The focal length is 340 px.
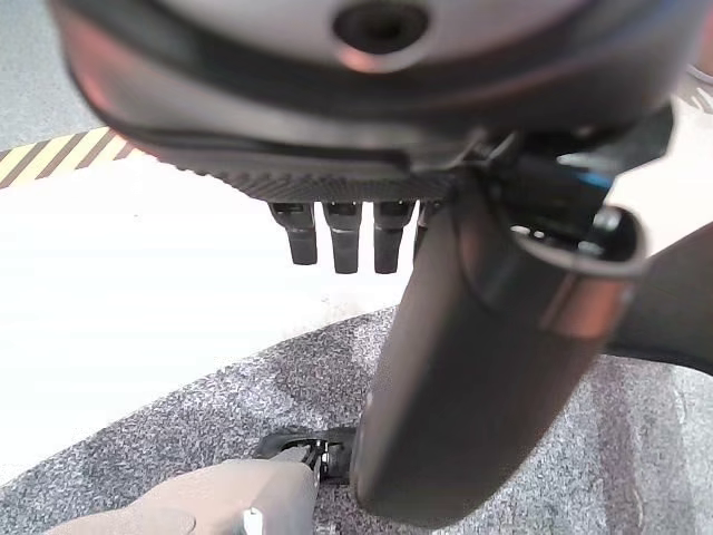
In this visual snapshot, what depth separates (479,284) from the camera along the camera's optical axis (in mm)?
57

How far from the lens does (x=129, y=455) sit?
418 mm

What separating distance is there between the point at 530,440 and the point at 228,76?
3.41 inches

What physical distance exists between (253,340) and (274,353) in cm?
3.6

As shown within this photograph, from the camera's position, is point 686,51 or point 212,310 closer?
point 686,51

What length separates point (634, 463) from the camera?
1.699 ft

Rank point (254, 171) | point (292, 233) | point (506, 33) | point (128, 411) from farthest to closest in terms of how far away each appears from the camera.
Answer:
point (128, 411) → point (292, 233) → point (254, 171) → point (506, 33)

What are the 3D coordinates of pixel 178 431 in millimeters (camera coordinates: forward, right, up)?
(434, -249, -195)

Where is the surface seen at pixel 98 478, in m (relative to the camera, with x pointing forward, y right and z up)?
(0.403, -0.331, -0.240)

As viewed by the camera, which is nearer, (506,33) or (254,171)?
(506,33)

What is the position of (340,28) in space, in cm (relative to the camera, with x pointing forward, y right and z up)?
(4.4, -0.4, 3.3)

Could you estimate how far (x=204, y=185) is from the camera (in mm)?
557

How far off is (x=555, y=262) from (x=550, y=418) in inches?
1.45

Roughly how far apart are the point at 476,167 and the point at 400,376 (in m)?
0.047

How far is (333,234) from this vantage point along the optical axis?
6.36 inches

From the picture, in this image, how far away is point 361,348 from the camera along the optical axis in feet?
1.616

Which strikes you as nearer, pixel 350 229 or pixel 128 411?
pixel 350 229

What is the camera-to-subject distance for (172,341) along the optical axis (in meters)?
0.463

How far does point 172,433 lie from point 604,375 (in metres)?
0.665

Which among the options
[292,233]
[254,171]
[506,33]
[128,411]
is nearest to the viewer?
[506,33]

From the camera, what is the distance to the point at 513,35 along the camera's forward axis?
0.140 ft

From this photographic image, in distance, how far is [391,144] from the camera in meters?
0.056

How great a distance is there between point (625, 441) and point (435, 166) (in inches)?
26.46
